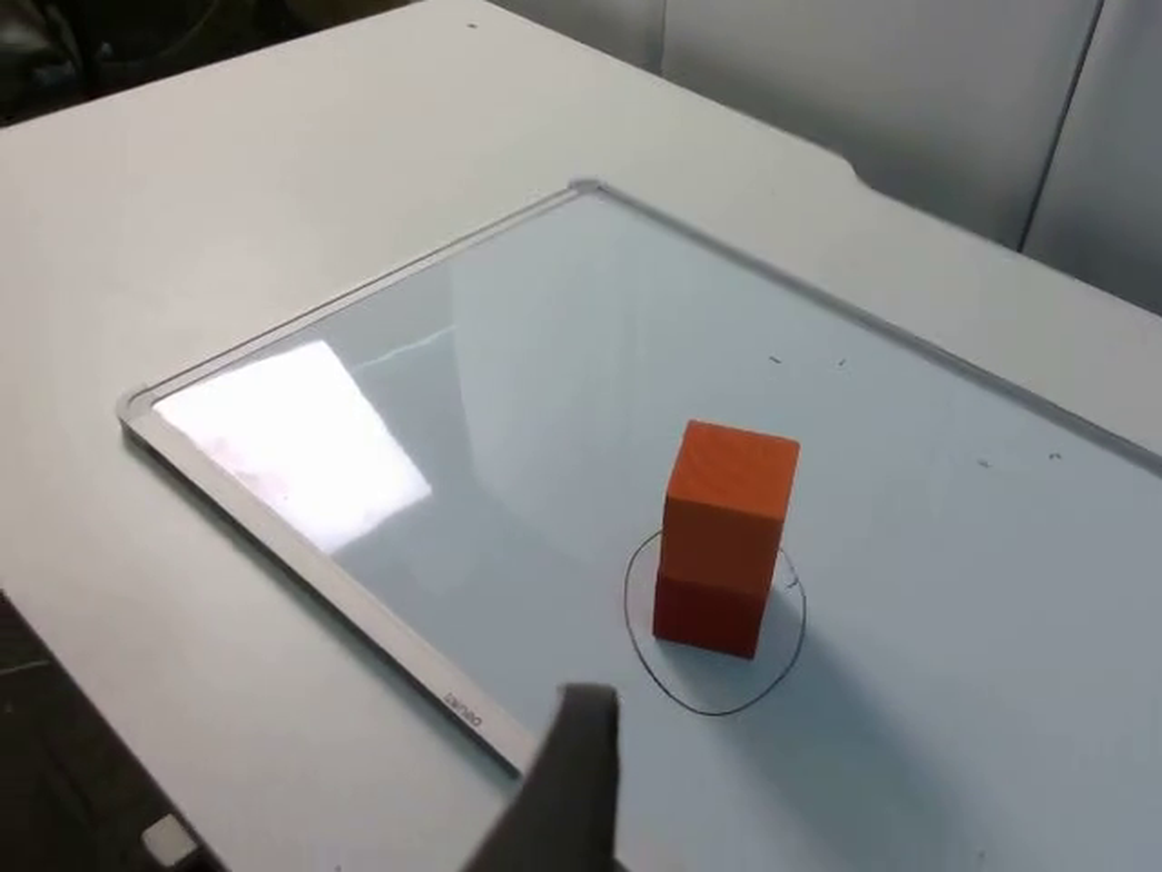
How much distance lies between the red cube at (709, 609) and the orange cube at (730, 500), point to point?
6.8 cm
Would a 3.6 cm slot accommodate the orange cube at (730, 500) widthwise?
Nope
